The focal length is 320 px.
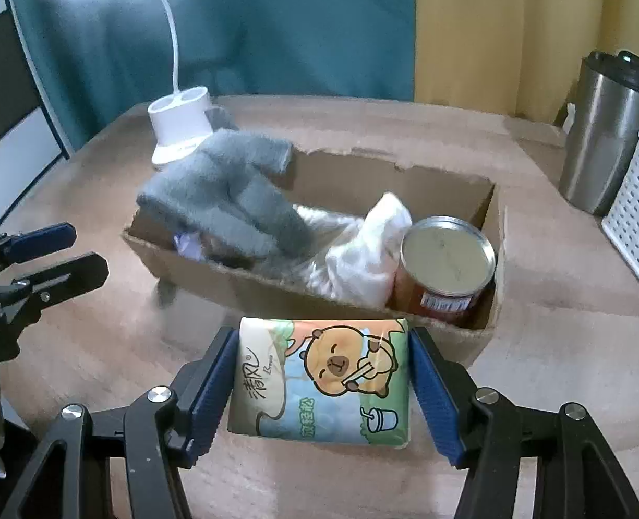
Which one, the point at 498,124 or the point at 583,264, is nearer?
the point at 583,264

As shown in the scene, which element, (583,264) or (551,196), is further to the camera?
(551,196)

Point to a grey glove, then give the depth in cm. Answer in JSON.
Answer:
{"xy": [233, 197], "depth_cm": 20.0}

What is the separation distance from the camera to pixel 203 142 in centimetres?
20.8

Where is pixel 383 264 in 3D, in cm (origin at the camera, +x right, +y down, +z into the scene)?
(3.9, 0.3, 19.3)

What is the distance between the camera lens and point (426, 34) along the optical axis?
0.346 metres

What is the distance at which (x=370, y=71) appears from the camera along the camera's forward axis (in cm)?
42.8

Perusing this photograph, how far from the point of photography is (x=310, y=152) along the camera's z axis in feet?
0.790

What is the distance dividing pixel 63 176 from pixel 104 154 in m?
0.099

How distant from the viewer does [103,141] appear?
0.500 m

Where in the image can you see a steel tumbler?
(603,135)

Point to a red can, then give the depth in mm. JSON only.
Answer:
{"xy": [446, 265], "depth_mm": 162}

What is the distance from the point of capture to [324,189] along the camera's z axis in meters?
0.260

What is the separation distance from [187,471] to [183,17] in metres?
0.624

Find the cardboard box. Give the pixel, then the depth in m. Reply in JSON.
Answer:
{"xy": [474, 344], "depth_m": 0.142}

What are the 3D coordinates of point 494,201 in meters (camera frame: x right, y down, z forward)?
(0.120, -0.039, 0.194)

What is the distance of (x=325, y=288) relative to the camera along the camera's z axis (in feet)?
0.679

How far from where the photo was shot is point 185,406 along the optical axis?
7.1cm

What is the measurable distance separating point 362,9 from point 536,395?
1.582ft

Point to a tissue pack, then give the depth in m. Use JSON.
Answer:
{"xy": [321, 377], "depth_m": 0.102}

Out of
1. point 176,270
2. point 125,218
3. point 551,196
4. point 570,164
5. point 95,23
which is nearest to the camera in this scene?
point 176,270

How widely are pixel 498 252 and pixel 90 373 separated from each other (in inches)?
12.25
